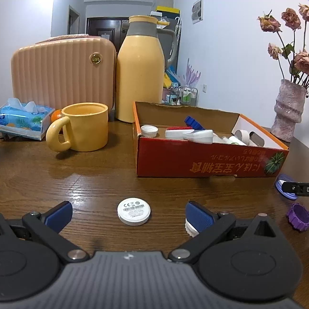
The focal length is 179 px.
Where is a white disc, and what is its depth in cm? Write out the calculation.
Position in the image: (134, 211)
Opposite edges: (117, 211), (150, 211)
Size in pixels = 150 − 117 = 33 px
Physical size ≈ 4.1 cm
Depth = focal length × physical size / size in pixels = 179 × 4.1 / 33 = 22.2 cm
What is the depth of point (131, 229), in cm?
19.8
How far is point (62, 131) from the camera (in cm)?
39.9
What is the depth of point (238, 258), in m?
0.049
